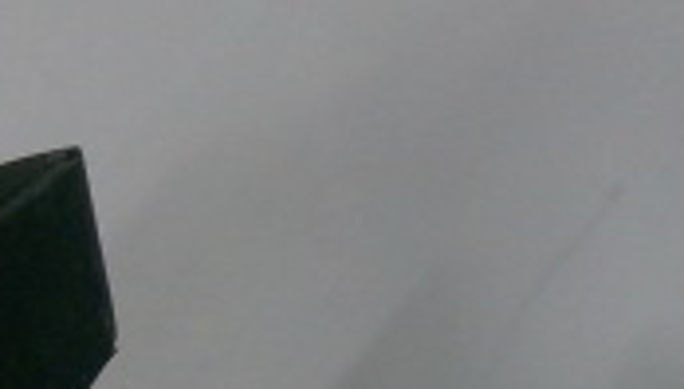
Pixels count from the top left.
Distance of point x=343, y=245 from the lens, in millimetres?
144 millimetres
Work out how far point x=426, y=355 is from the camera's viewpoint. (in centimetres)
13.0 centimetres
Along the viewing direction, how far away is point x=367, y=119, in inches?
6.1 inches
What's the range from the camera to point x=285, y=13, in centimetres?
17.5 centimetres
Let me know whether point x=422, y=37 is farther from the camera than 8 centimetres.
yes
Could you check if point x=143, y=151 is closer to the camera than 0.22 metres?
yes
